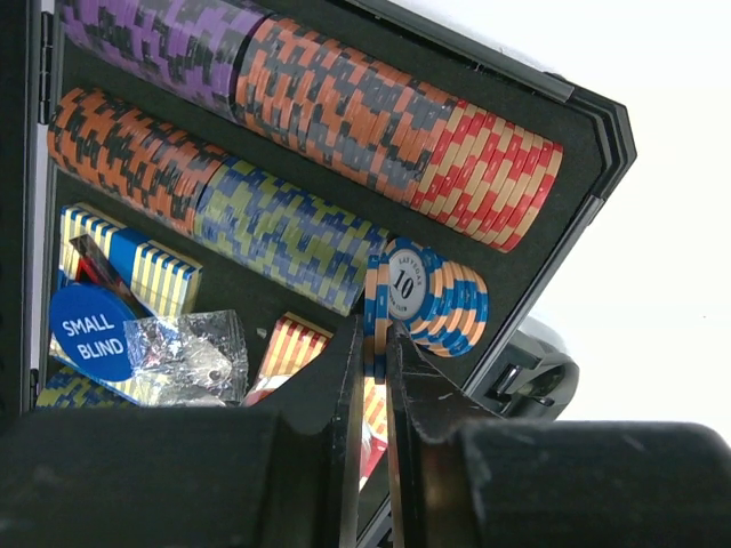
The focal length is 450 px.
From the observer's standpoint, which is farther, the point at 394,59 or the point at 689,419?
the point at 689,419

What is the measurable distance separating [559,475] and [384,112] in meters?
0.122

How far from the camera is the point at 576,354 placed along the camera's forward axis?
0.222 meters

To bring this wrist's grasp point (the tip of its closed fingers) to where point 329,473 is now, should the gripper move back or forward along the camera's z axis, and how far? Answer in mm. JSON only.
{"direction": "back", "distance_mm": 84}

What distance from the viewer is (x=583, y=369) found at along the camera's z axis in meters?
0.224

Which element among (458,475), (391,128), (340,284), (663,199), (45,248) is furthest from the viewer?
(45,248)

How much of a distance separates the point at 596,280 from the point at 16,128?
0.856 feet

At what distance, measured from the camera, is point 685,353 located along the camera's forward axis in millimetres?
208

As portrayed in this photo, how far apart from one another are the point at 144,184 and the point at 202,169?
0.023 meters

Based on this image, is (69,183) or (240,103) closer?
(240,103)

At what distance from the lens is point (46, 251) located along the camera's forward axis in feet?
0.696

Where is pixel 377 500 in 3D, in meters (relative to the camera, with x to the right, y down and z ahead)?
(0.003, 0.111, 0.219)

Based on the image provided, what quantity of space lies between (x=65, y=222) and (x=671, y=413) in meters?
0.301

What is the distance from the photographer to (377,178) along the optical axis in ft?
0.478

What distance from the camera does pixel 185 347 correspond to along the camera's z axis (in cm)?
19.5

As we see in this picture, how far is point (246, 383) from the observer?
20.3cm

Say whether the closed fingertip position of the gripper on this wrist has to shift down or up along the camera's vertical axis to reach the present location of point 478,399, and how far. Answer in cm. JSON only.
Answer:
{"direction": "down", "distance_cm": 3.3}

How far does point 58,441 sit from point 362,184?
0.130 m

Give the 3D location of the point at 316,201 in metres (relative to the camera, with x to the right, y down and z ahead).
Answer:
(-0.020, -0.027, 0.164)

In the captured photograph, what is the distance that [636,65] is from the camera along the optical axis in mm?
169

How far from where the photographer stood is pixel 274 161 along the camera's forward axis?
0.542 ft

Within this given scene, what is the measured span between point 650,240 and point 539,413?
3.69 inches

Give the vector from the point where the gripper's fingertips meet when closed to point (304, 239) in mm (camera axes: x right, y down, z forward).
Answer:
(-25, -32, 9)

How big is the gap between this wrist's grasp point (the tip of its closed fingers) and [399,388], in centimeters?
5.8

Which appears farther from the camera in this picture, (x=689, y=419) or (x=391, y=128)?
(x=689, y=419)

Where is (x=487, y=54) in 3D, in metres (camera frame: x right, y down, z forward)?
(0.035, -0.067, 0.135)

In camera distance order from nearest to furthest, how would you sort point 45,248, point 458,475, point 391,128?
1. point 458,475
2. point 391,128
3. point 45,248
